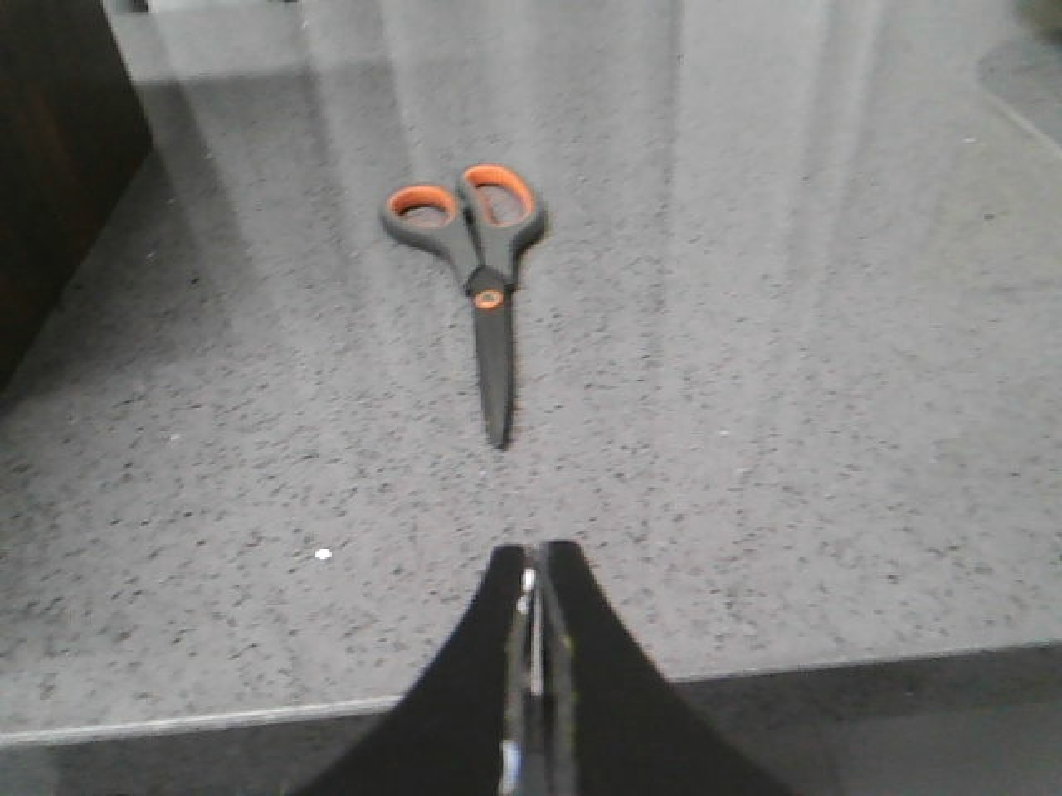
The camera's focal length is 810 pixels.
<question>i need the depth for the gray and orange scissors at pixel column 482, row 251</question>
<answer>Approximately 378 millimeters</answer>
